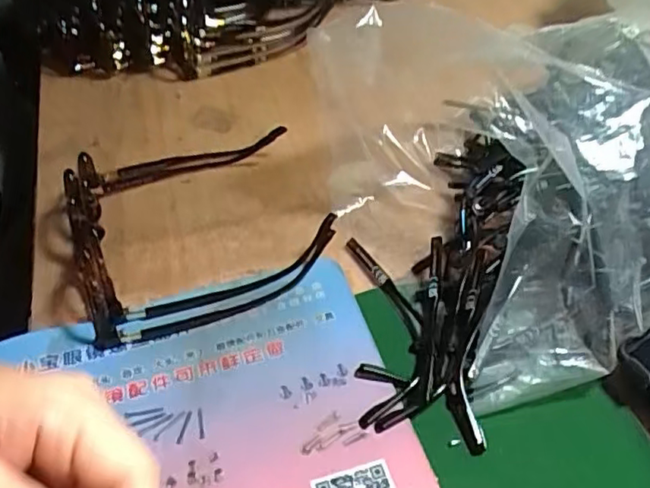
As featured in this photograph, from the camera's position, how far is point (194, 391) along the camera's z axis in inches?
13.37

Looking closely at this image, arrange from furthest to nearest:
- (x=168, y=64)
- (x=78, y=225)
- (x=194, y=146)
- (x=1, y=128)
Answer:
(x=1, y=128)
(x=168, y=64)
(x=194, y=146)
(x=78, y=225)

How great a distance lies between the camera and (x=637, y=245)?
1.024ft

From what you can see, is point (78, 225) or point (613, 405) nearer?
point (613, 405)

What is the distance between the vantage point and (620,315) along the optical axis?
0.33 metres

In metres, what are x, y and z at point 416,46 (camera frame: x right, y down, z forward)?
(0.061, -0.132, 0.406)

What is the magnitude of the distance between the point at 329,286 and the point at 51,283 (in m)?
0.19

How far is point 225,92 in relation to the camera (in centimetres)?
53.6

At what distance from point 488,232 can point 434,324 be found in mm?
77

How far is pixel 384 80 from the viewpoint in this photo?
1.477 ft

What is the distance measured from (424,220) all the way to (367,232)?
0.135 ft

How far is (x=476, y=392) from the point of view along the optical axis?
332 millimetres

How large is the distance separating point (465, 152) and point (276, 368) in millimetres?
233

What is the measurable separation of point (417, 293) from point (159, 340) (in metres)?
0.16

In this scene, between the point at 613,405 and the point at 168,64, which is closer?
the point at 613,405

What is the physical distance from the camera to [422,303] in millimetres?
373

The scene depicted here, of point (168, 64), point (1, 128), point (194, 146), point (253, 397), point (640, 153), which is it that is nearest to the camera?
point (640, 153)

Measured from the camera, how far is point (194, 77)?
556mm

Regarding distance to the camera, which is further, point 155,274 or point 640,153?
point 155,274

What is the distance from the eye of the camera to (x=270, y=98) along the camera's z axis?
522 millimetres

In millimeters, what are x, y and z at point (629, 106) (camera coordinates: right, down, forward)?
(154, -69, 305)

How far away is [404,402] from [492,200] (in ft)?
0.52

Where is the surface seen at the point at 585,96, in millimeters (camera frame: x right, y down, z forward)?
(132, -74, 306)
